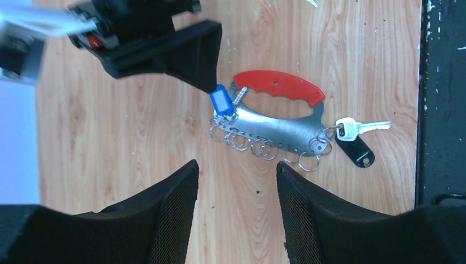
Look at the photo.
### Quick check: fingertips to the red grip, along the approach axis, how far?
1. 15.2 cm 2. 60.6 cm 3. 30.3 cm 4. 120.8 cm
1

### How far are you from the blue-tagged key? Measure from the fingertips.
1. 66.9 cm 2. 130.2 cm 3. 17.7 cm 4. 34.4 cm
3

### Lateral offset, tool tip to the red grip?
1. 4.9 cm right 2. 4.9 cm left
1

